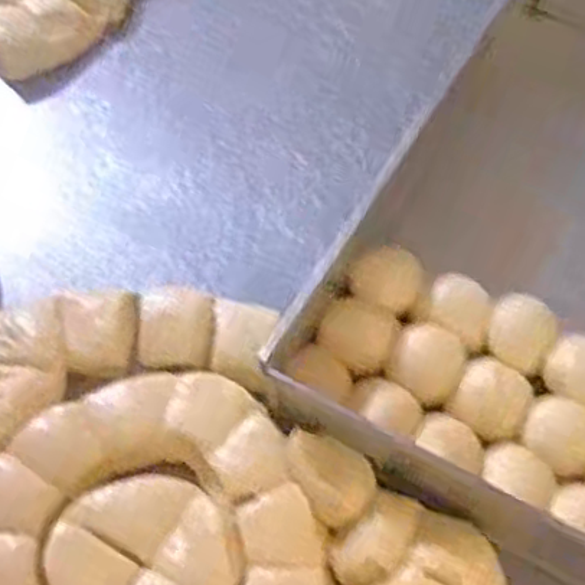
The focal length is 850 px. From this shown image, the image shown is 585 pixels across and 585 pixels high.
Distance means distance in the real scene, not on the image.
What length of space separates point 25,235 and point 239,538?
23.2cm

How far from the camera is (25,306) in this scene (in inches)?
18.98

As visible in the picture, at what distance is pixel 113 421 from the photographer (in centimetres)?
43.2

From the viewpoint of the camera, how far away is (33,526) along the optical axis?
0.401 m

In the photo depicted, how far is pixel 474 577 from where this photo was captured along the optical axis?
1.308 ft

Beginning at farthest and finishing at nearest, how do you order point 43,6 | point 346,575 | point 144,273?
1. point 43,6
2. point 144,273
3. point 346,575

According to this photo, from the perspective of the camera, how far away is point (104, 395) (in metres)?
0.437

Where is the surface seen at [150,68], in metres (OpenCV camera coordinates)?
(-0.102, -0.158, 0.614)

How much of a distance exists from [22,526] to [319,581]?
0.145m

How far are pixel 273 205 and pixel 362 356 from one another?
139mm

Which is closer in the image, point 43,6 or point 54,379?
point 54,379

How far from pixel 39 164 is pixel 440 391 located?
11.55 inches

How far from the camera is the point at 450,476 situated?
1.388ft

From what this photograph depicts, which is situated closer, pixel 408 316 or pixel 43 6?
pixel 408 316

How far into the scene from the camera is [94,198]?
536mm

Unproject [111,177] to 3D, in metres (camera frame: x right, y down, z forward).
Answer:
(-0.117, -0.073, 0.550)

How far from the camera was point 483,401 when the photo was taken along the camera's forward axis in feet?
1.468

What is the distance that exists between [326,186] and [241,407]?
187 mm

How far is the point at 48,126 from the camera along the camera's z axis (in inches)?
22.64

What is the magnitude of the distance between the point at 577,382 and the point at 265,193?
0.228m

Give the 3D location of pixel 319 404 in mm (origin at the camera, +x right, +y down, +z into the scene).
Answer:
(13, 59, 437)

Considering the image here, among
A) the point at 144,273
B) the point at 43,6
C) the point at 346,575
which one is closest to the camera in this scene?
the point at 346,575

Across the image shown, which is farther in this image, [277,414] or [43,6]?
[43,6]
